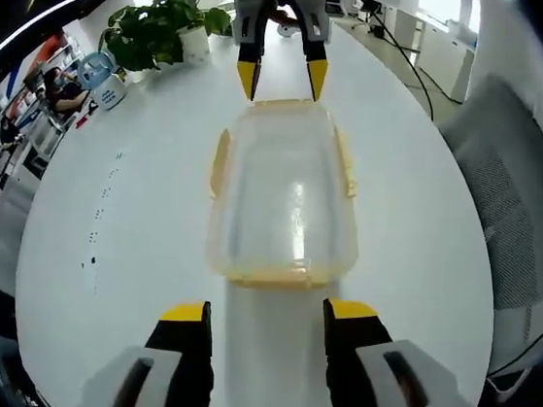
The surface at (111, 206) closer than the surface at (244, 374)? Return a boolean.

False

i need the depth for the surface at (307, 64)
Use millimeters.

179mm.

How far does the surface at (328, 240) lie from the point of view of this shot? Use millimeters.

205mm.

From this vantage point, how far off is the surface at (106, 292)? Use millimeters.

198mm.

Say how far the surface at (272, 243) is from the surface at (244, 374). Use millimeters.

143mm.

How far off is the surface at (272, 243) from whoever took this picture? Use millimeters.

211mm.

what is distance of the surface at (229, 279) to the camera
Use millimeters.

194mm.

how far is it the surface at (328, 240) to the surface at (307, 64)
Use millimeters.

188mm.

